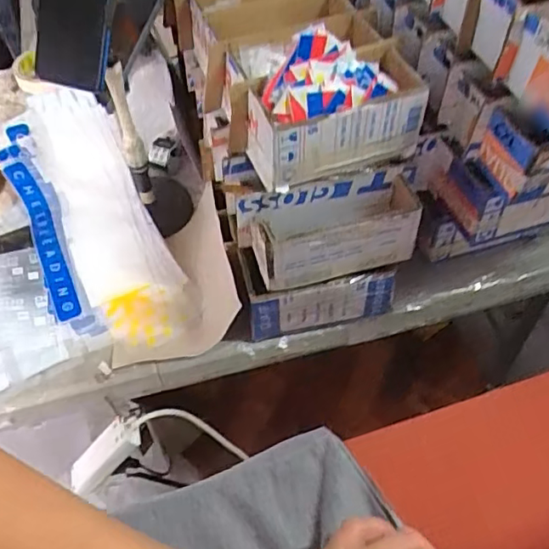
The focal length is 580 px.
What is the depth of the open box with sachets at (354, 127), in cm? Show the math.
Edges: (246, 152), (425, 84)
Real size ≈ 17.9 cm
Apparent size = √((425 − 246)² + (152 − 84)²) = 191 px
Depth = focal length × real size ÷ apparent size = 580 × 17.9 ÷ 191 = 54.4 cm
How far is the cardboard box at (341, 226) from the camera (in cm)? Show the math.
Edges: (240, 248), (418, 199)
Real size ≈ 18.1 cm
Apparent size = √((418 − 240)² + (248 − 199)²) = 185 px
Depth = focal length × real size ÷ apparent size = 580 × 18.1 ÷ 185 = 56.7 cm
